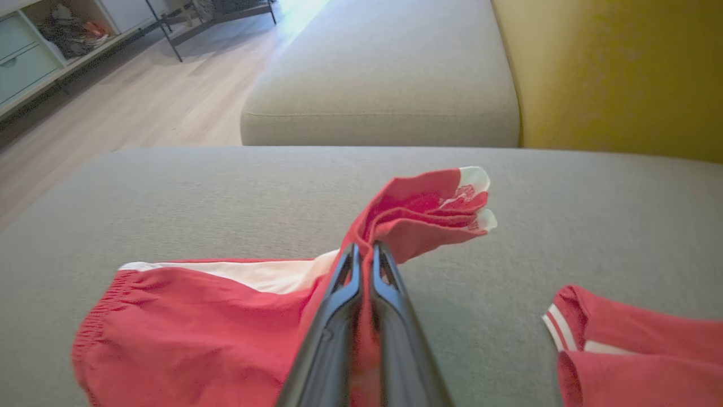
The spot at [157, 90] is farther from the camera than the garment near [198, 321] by 1373 millimetres.
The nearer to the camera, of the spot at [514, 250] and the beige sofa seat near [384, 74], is the spot at [514, 250].
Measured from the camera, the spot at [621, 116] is 381 millimetres away.
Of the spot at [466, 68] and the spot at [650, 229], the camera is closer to the spot at [650, 229].
